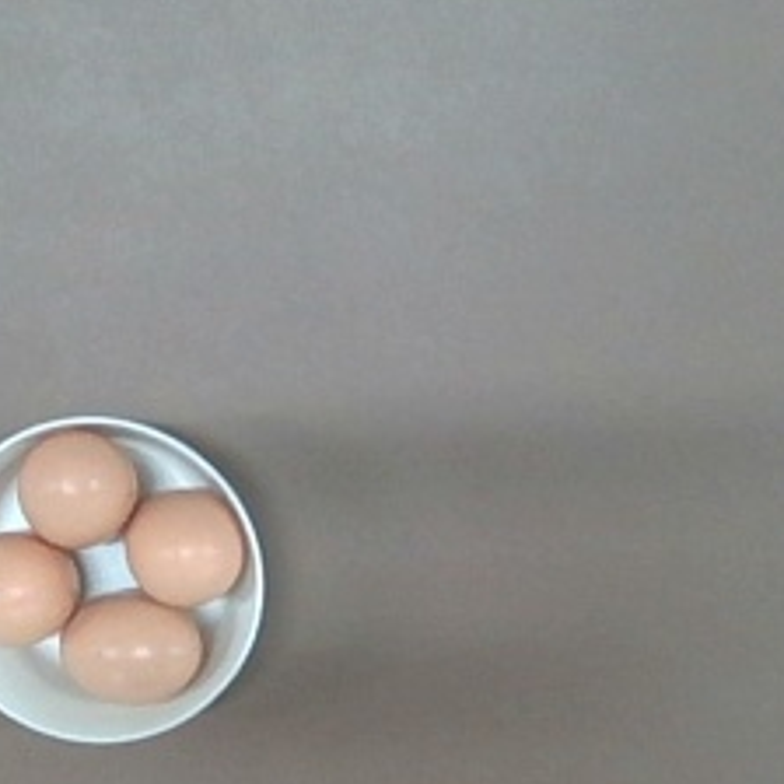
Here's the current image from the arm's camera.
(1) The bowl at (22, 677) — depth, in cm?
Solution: Approximately 50.3 centimeters.
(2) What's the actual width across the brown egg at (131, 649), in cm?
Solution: About 5.0 centimeters across.
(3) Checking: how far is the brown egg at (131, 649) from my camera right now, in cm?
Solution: The camera is 48.3 centimeters from the brown egg at (131, 649).
